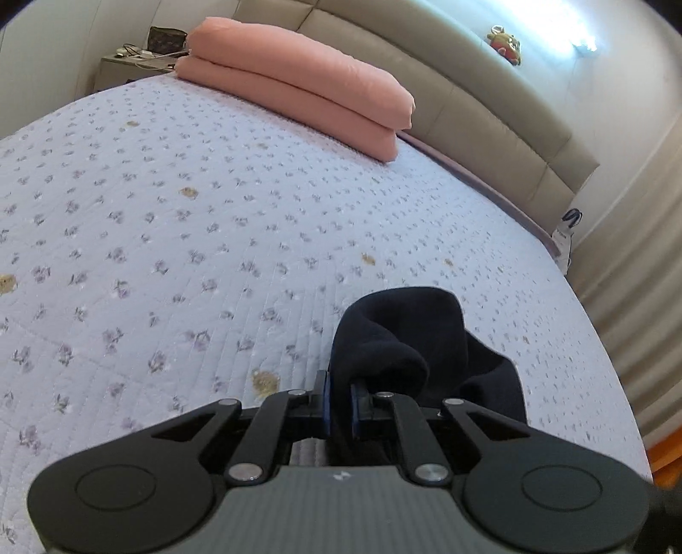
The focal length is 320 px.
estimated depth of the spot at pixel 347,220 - 42 centimeters
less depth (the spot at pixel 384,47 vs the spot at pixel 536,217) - The spot at pixel 384,47
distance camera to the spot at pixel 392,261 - 41 centimeters
